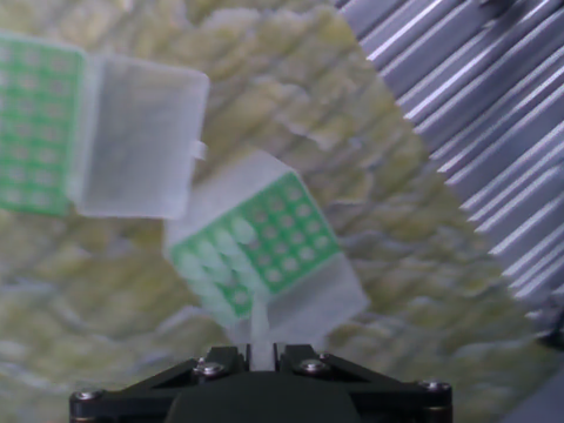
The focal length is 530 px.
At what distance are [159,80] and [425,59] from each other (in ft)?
0.959

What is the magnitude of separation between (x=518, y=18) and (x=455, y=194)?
0.205m

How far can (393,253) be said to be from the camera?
2.080 ft

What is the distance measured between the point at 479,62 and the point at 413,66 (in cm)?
8.1

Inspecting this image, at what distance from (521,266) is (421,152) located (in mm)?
222

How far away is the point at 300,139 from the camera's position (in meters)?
0.563

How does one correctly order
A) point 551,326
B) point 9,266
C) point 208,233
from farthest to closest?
1. point 551,326
2. point 9,266
3. point 208,233

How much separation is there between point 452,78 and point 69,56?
0.408 meters

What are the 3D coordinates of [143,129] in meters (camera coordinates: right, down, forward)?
(-0.117, -0.069, 0.447)

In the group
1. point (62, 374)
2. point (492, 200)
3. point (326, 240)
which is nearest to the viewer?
point (326, 240)

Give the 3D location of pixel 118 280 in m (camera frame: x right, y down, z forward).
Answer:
(-0.172, 0.072, 0.555)

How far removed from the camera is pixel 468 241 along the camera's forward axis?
657 millimetres

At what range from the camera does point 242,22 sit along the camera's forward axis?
51.3cm

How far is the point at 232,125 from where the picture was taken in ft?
1.768

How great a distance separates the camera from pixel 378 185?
60.3 cm

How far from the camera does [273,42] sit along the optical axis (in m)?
0.526

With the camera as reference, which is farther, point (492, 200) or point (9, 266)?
point (492, 200)

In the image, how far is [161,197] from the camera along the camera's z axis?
449 millimetres

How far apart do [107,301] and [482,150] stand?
0.456 meters

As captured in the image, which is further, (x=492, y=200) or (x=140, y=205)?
(x=492, y=200)

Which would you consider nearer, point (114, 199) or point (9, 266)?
point (114, 199)

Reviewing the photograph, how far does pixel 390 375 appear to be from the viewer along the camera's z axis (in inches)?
27.01

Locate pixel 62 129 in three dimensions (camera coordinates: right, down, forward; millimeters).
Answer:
(-155, -58, 372)
